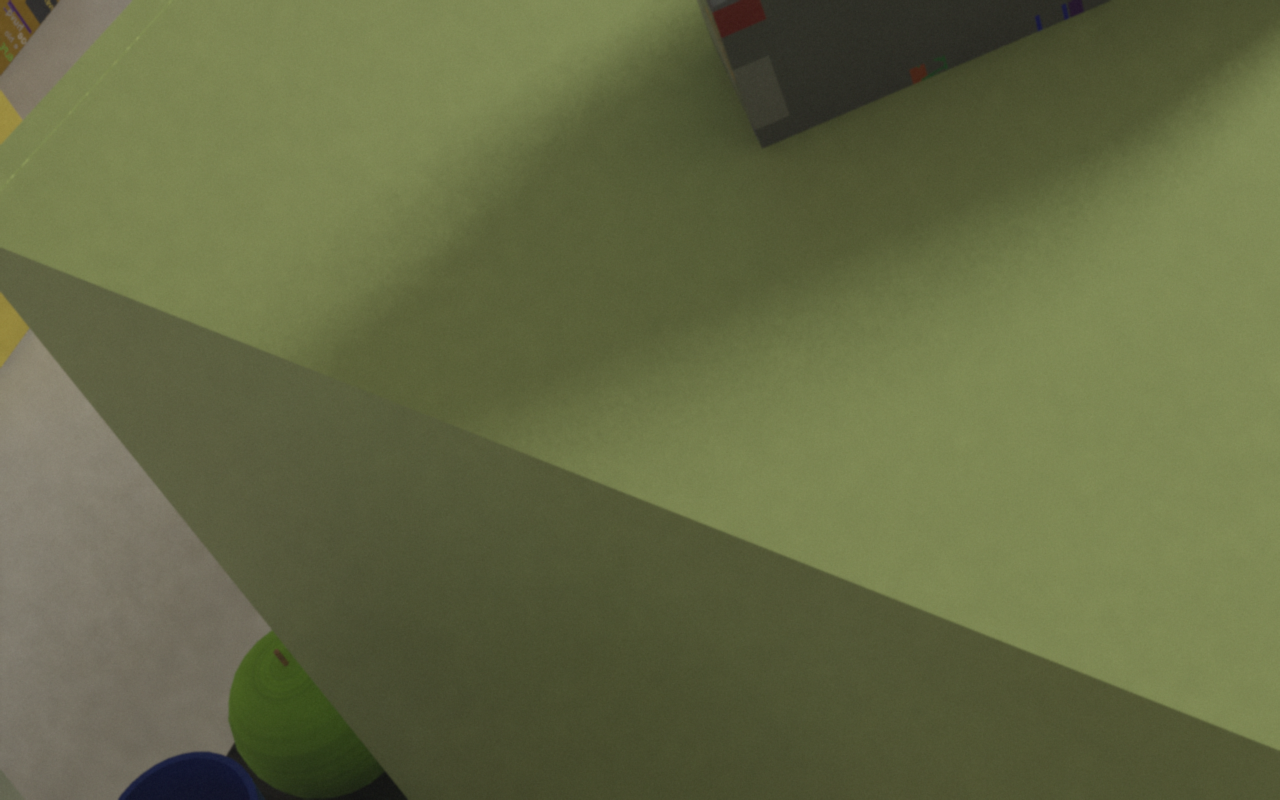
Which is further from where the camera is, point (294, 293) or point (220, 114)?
point (220, 114)

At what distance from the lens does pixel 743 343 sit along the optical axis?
0.493 m

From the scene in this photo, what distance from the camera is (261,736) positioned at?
36.81 inches

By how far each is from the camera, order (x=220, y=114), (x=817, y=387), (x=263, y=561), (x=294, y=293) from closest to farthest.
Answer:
1. (x=817, y=387)
2. (x=294, y=293)
3. (x=220, y=114)
4. (x=263, y=561)

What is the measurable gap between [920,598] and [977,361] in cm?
5.9

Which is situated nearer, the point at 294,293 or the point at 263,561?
the point at 294,293

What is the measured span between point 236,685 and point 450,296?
1.525 feet

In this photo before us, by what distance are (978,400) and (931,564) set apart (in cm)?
4.1

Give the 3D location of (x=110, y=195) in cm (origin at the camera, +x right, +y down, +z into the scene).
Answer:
(-14.0, -5.4, 58.9)

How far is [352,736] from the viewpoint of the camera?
0.933m

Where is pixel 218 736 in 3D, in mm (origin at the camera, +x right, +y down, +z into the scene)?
(-412, 329, 2183)

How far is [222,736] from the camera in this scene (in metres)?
2.181

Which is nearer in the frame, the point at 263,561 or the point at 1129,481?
the point at 1129,481

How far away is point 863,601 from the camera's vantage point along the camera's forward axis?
451 mm

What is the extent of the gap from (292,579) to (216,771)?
0.224 meters

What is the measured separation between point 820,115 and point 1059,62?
0.185 feet

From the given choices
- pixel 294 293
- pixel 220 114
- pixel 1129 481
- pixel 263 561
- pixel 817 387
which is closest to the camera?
pixel 1129 481

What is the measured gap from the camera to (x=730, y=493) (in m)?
0.469

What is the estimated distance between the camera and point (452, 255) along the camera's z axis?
0.537 meters

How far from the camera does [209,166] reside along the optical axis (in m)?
0.584

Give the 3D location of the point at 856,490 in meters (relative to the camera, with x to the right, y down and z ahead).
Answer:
(0.045, 0.019, 0.460)

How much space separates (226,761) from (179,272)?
36.1 cm

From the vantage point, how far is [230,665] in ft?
7.322
